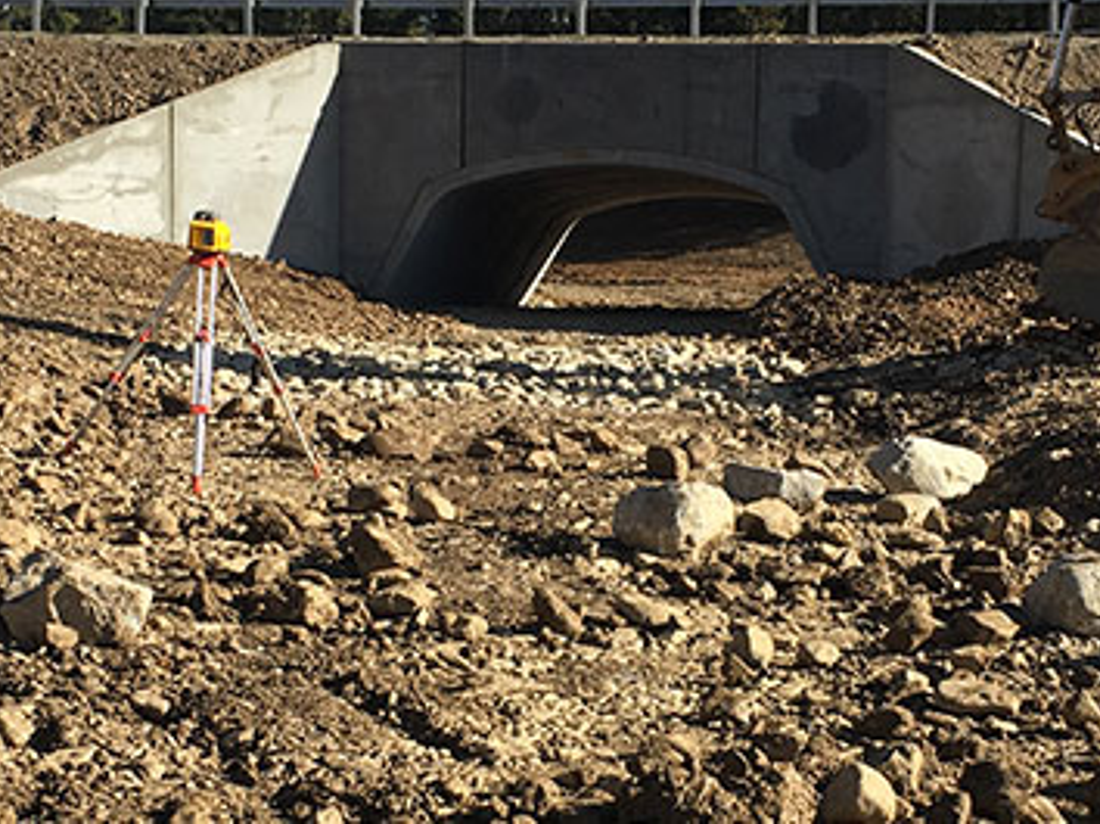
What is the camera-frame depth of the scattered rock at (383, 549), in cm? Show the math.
Edge pixels: (347, 553), (420, 553)
Real size across the view: about 32.7 cm
Apparent size = 420 - 347 = 73 px
Focal length: about 1770 px
Depth = focal length * real size / apparent size = 1770 * 32.7 / 73 = 792.9 cm
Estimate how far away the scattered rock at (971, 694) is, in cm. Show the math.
Edge pixels: (931, 694), (1022, 702)
Real size across the view: about 32.4 cm
Apparent size = sqrt((1022 - 931)^2 + (702 - 694)^2) = 91 px
Depth = focal length * real size / apparent size = 1770 * 32.4 / 91 = 630.2 cm
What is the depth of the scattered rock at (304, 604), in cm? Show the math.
Edge pixels: (277, 604), (340, 604)
Real size across the view: about 25.5 cm
Apparent size = 340 - 277 = 63 px
Depth = focal length * real size / apparent size = 1770 * 25.5 / 63 = 716.4 cm
